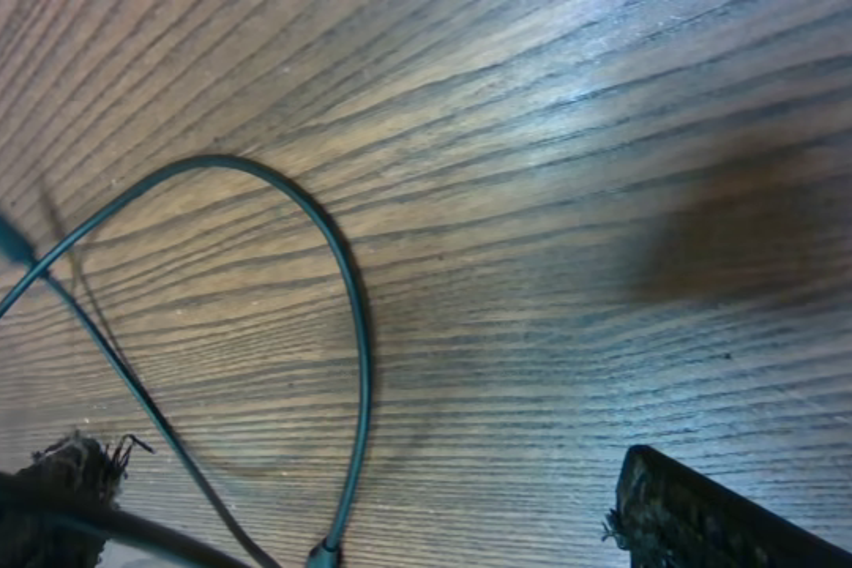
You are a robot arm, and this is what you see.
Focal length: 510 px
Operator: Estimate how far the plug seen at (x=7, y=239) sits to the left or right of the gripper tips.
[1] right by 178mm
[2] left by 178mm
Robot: 2
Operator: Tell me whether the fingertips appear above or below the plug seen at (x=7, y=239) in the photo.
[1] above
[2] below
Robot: 2
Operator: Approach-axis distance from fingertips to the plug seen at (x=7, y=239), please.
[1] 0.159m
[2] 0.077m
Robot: 1
